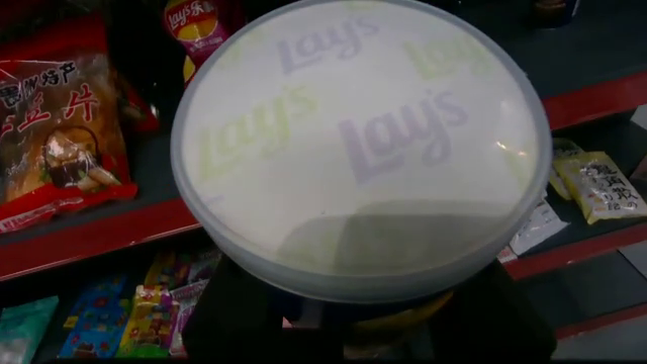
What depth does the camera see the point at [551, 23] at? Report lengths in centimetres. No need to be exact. 47 centimetres
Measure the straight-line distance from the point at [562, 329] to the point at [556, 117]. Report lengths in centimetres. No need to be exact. 85 centimetres
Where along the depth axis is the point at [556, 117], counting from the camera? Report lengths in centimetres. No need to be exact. 35 centimetres
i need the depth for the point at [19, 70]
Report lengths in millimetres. 411 millimetres
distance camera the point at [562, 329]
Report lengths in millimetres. 918 millimetres
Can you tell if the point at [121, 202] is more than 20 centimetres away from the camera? Yes
